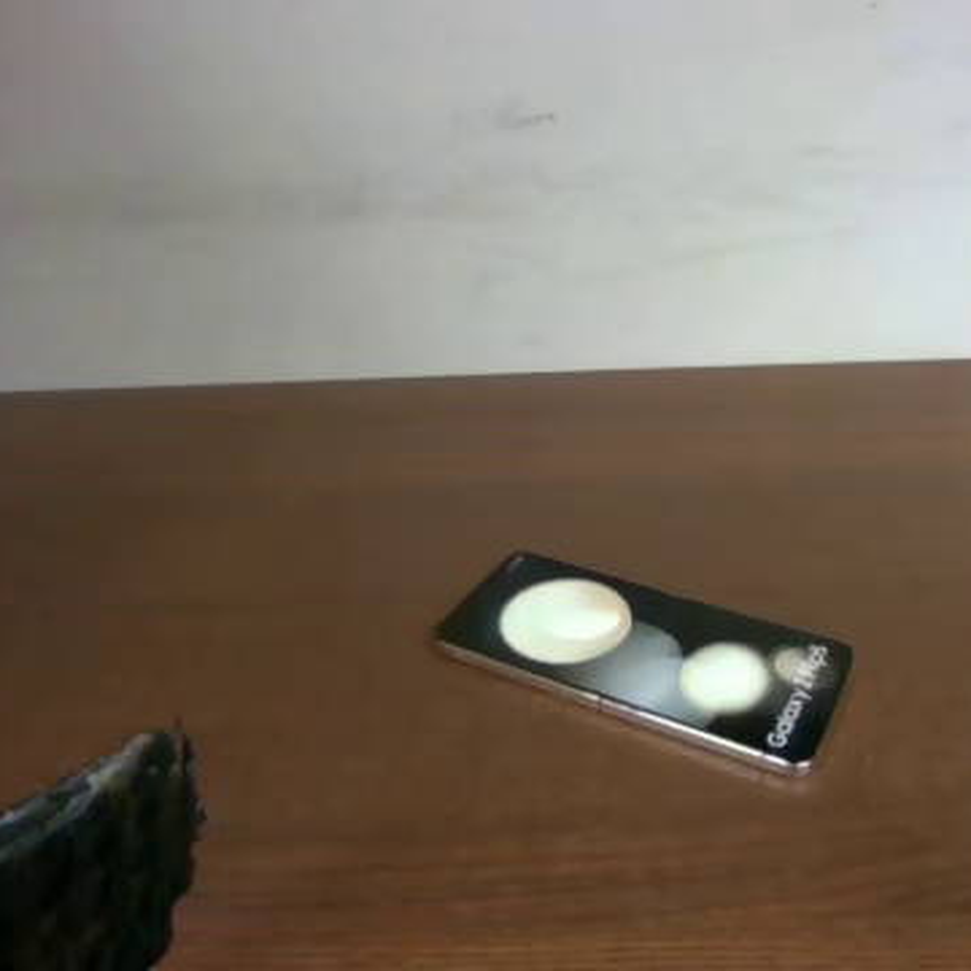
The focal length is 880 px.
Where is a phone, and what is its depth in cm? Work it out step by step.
Location: (691, 670)
Endpoints: (470, 595), (831, 715)
Size in pixels = √((831 - 470)² + (715 - 595)²) = 380 px
Physical size ≈ 16.5 cm
Distance = focal length × physical size / size in pixels = 880 × 16.5 / 380 = 38.2 cm
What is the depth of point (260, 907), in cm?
27.1
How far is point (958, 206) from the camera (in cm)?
56.6
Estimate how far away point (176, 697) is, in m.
0.35
